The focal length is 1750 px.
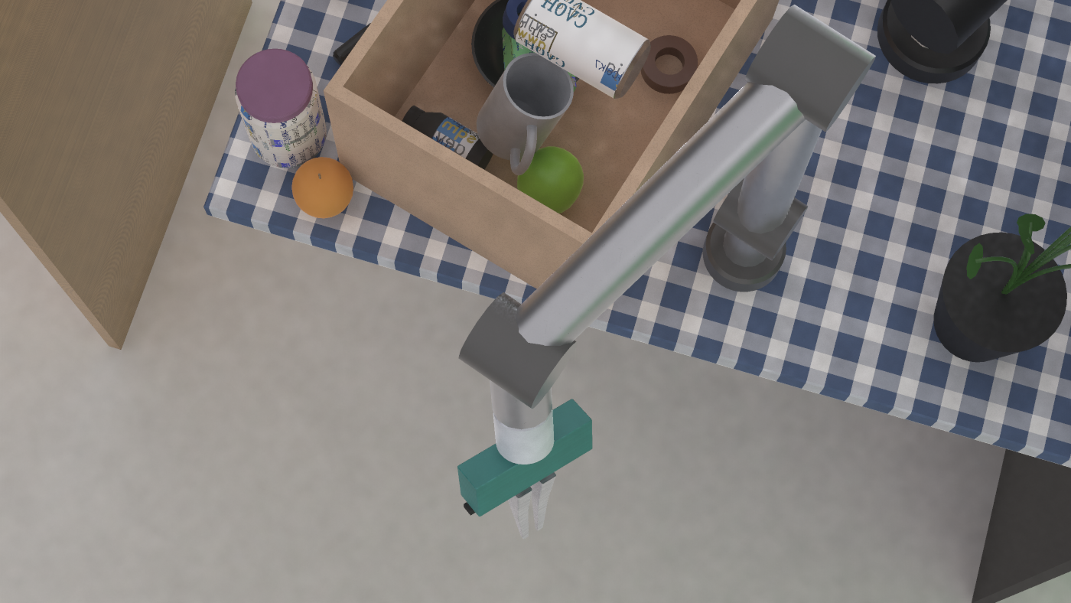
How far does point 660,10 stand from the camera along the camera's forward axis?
191.8cm

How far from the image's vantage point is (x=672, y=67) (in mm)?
1899

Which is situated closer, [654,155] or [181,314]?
[654,155]

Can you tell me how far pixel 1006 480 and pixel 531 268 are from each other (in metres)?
1.131

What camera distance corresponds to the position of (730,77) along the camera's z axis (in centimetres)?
185.0

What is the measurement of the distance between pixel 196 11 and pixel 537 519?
1.284m

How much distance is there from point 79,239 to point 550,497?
2.597 ft

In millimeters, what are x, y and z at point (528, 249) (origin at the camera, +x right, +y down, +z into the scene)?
(-6, -51, 1722)

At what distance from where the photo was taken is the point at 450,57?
6.218ft

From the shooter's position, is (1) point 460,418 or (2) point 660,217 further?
(1) point 460,418

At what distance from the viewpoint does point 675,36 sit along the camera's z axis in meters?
1.889

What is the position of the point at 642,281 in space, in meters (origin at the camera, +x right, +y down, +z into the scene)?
(0.112, -0.020, 1.833)

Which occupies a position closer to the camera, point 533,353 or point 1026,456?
point 533,353

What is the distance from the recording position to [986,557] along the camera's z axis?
2.592 m

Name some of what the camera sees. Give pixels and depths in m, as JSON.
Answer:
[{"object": "mug", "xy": [532, 96], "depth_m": 1.801}, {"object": "can", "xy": [584, 43], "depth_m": 1.681}]

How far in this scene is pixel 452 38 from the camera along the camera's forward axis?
6.239 ft

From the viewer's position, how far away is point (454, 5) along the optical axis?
185.0 cm

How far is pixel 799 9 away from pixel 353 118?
1.824ft
